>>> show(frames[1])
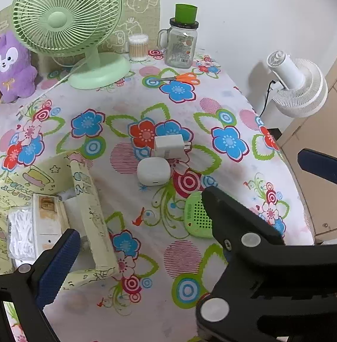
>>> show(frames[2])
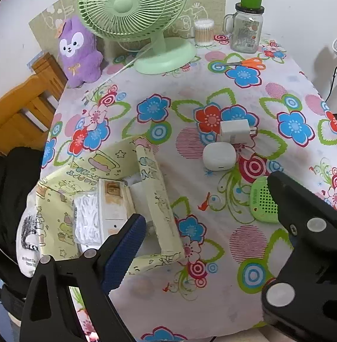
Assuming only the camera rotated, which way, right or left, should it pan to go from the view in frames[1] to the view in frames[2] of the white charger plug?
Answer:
left
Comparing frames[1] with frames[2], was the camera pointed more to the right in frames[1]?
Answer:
yes
